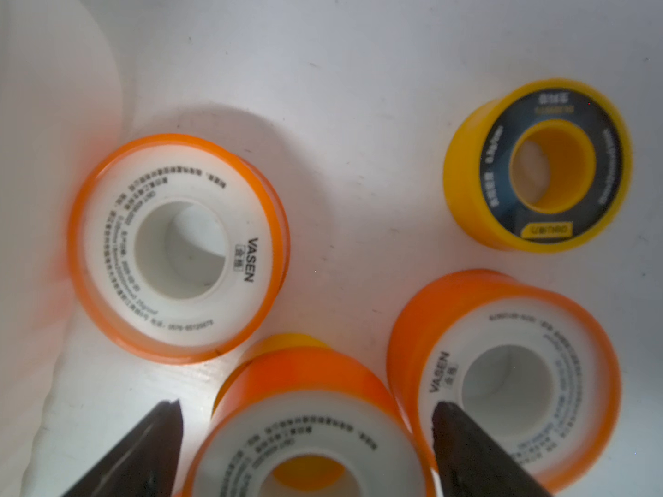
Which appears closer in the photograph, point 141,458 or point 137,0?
point 141,458

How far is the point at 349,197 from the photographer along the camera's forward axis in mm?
124

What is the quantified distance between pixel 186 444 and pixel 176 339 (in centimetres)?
6.0

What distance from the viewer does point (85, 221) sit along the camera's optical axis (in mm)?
92

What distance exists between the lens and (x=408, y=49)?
0.398 ft

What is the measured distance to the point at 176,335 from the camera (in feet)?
0.32

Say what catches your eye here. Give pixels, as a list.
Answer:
- orange spool [305, 462]

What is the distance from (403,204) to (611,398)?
0.09 m

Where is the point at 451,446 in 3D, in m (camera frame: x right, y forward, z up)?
(0.033, 0.092, -0.052)

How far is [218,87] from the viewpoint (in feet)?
0.38

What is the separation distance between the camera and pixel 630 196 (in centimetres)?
13.6

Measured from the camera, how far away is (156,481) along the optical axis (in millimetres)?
81

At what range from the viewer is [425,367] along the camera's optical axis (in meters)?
0.11

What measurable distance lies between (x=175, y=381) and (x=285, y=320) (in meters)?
0.05

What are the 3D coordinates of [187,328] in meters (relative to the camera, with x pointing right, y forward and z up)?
(-0.048, 0.098, -0.024)

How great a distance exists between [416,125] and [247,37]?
7.2 centimetres
